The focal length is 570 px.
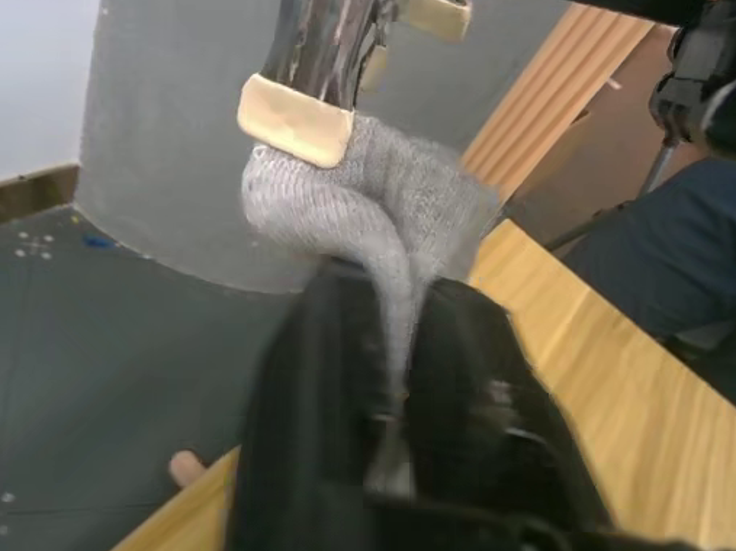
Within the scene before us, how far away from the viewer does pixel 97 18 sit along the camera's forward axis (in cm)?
77.5

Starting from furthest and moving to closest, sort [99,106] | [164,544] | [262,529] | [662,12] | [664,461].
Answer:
[99,106]
[664,461]
[164,544]
[662,12]
[262,529]

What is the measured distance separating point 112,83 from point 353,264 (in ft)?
3.00

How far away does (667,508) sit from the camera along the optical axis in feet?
1.02

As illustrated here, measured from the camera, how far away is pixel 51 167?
0.84 m

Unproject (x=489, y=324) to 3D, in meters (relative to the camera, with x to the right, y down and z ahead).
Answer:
(0.017, 0.007, 0.080)

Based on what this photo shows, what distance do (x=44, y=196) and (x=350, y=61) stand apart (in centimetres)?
93.0

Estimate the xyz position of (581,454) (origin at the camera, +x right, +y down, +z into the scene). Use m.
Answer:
(0.026, 0.022, 0.071)

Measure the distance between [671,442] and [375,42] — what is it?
0.34 metres

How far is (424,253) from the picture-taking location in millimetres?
94

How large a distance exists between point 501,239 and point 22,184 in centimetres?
76.0

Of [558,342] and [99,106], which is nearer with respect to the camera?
[558,342]

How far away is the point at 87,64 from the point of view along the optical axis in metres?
0.80

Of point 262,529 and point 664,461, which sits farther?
point 664,461

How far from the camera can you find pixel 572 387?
332 millimetres

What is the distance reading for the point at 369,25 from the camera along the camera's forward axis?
0.09 m

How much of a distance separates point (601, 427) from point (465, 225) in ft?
0.87

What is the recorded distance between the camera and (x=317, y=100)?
9.0cm

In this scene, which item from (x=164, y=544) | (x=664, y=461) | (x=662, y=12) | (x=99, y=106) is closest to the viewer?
(x=662, y=12)

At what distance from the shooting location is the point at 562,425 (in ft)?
0.23

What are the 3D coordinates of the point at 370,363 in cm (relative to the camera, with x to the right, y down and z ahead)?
(0.0, 1.1, 7.1)

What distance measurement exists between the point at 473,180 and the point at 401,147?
1.6 cm

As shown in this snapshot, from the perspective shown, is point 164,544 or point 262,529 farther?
point 164,544
